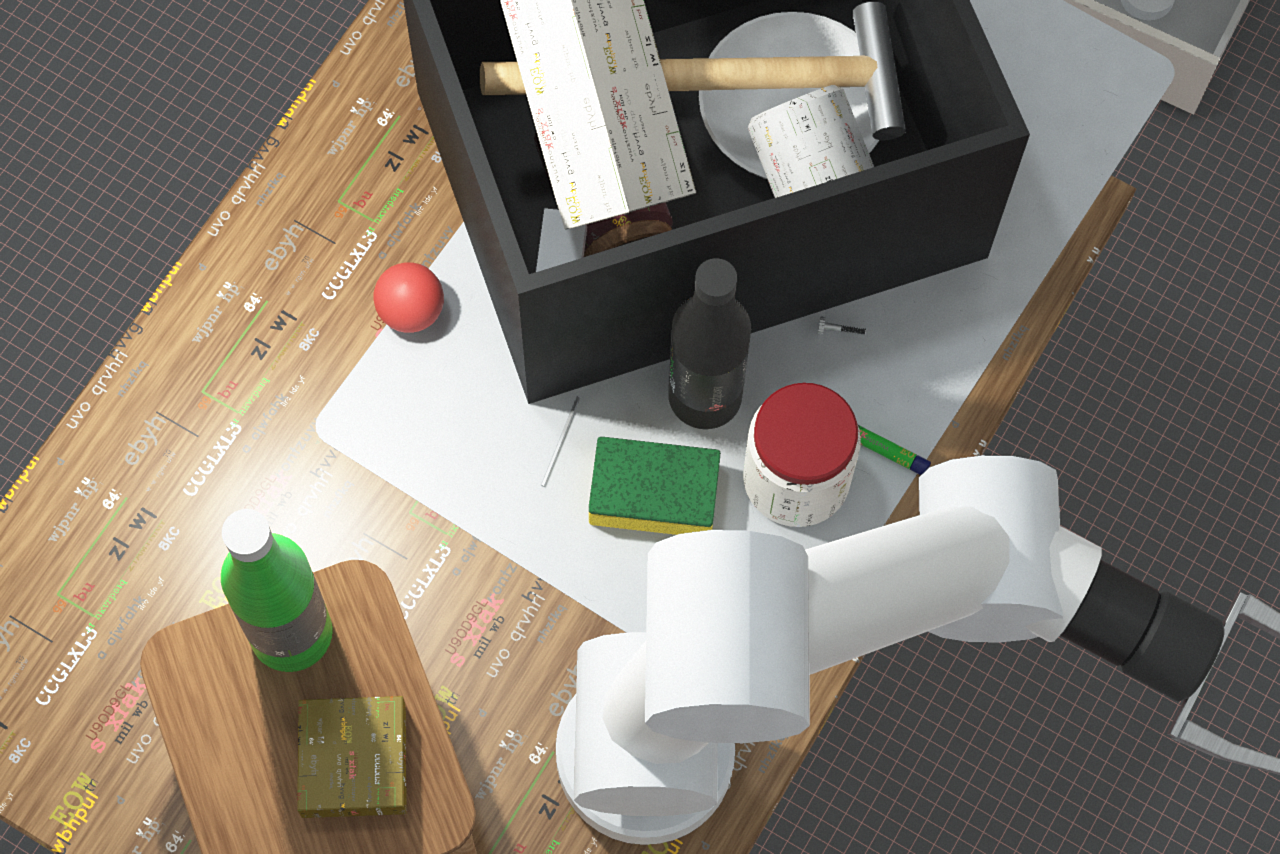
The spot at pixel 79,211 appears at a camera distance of 9.4 feet.
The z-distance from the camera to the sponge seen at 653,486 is 6.3 feet.
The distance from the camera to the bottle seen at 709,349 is 6.0 feet.
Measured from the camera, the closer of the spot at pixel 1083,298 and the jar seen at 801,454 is the jar seen at 801,454.
